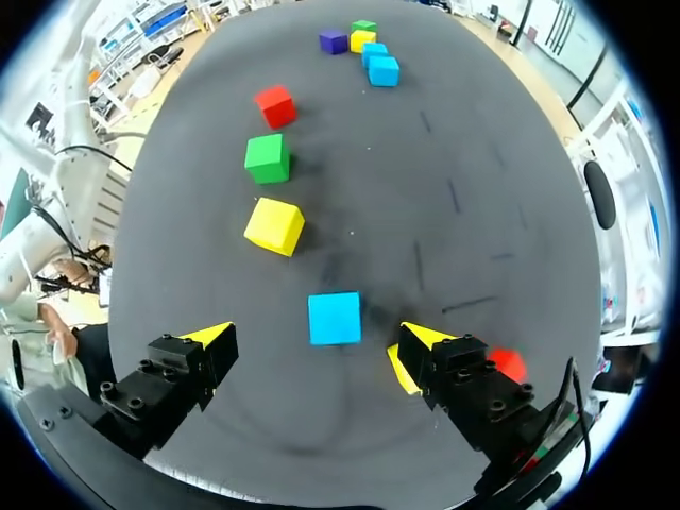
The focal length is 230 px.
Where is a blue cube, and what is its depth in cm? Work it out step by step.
Location: (334, 312)
Edges: (309, 320), (359, 317)
Size in pixels = sqrt((359 - 309)**2 + (320 - 317)**2) = 50 px
Actual size ~ 2.9 cm
Depth = focal length * actual size / size in pixels = 230 * 2.9 / 50 = 13.3 cm
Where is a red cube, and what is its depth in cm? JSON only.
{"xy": [274, 101], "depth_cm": 17.3}
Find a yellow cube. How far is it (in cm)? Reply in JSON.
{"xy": [277, 222], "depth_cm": 14.3}
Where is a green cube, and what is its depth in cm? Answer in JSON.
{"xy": [268, 156], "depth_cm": 15.7}
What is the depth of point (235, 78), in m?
0.236
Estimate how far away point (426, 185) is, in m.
0.173
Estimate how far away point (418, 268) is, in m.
0.158
